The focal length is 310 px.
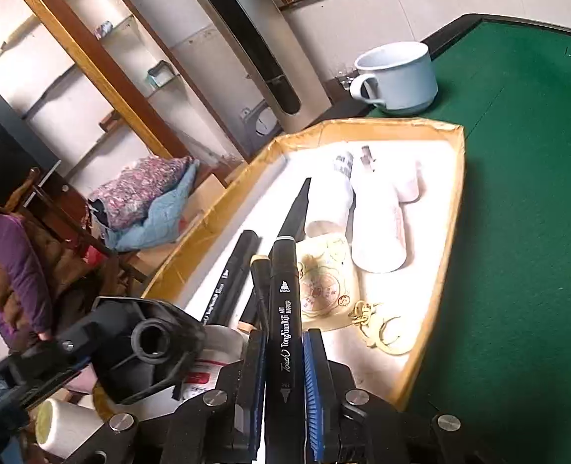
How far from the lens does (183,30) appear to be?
149.1 cm

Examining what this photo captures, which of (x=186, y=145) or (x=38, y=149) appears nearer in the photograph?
(x=38, y=149)

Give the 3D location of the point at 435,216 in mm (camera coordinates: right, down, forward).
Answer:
(96, -12, 179)

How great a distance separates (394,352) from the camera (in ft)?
0.448

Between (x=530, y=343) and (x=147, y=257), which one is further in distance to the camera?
(x=147, y=257)

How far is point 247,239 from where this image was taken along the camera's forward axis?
0.233 metres

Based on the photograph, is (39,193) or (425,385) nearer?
(425,385)

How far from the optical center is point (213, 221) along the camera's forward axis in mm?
241

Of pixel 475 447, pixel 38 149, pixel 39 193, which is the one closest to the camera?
pixel 475 447

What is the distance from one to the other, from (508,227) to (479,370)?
0.308 feet

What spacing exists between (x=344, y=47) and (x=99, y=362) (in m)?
1.819

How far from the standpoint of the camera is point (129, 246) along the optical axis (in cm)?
129.0

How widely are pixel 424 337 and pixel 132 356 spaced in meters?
0.143

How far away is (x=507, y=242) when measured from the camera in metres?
0.150

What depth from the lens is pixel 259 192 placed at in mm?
272

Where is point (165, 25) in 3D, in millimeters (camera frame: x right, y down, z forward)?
(-695, -1252, 1400)

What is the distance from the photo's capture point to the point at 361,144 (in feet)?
0.735

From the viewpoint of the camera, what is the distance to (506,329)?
4.76 inches

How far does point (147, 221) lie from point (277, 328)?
4.426 ft

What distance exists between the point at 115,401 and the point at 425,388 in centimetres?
16.5

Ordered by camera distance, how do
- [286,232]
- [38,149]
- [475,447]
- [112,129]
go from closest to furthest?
[475,447] < [286,232] < [38,149] < [112,129]

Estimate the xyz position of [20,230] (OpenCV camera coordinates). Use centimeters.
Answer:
(-81.4, -3.1, 67.4)

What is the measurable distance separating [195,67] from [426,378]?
1.964 metres
